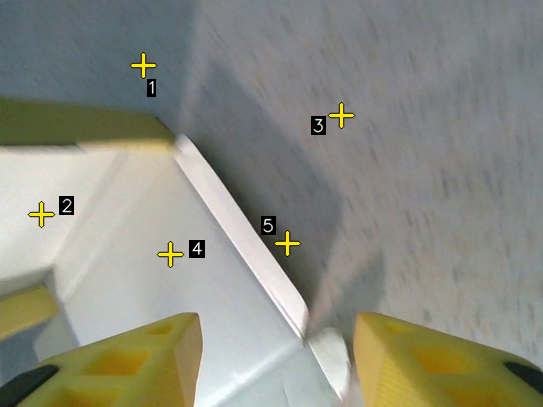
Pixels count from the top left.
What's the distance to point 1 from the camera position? 209 millimetres
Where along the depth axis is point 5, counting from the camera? 165 millimetres
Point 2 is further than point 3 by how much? 64 millimetres
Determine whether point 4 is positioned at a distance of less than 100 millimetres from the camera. nope
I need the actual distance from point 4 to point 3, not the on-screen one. 132 millimetres
